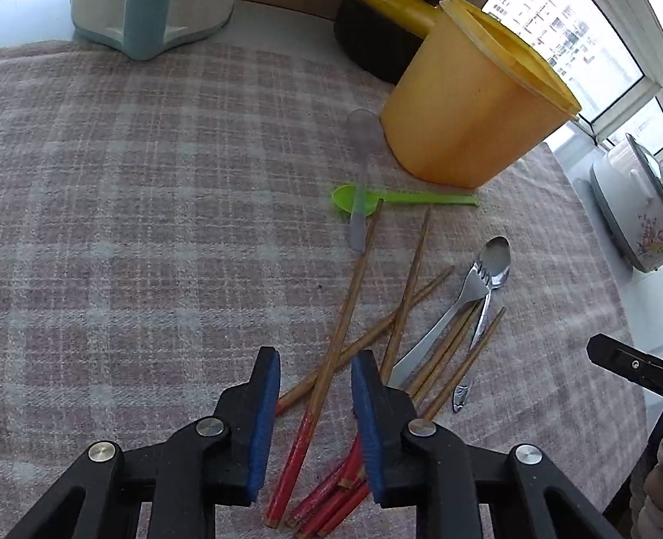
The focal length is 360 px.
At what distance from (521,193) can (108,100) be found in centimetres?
44.6

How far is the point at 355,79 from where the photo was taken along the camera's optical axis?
345 millimetres

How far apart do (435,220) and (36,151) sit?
1.025 feet

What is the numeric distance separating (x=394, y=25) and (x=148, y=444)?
1.302 feet

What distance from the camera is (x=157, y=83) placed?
0.23 metres

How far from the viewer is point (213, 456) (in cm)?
6.6

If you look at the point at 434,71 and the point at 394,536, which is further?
the point at 434,71

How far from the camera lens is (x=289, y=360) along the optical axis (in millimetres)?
190

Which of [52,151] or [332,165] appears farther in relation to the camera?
[332,165]

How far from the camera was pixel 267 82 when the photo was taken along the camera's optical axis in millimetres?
282

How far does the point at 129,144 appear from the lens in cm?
20.0

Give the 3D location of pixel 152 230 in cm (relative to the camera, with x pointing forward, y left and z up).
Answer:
(18.6, 10.2, 2.2)

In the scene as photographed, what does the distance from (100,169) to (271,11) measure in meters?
0.33

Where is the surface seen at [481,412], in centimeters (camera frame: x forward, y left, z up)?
(23.0, -11.0, -10.4)

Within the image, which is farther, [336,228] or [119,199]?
[336,228]

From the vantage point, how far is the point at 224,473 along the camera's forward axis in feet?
0.20

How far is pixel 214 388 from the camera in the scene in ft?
0.54

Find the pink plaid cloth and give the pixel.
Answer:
[80,227]
